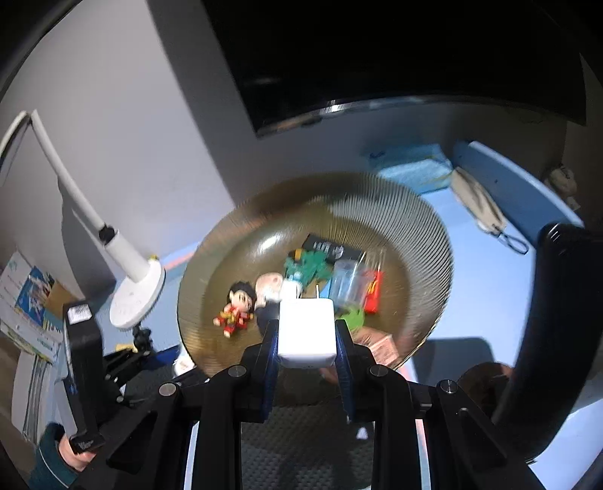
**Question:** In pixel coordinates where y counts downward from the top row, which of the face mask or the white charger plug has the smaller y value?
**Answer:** the face mask

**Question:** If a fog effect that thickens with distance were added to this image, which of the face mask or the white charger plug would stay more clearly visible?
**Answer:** the white charger plug

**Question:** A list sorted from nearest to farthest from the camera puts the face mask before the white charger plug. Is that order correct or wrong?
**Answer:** wrong

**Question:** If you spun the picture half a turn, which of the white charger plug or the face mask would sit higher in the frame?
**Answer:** the white charger plug

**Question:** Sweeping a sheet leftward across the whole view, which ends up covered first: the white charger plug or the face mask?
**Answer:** the face mask

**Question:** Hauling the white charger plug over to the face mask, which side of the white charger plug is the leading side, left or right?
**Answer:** right

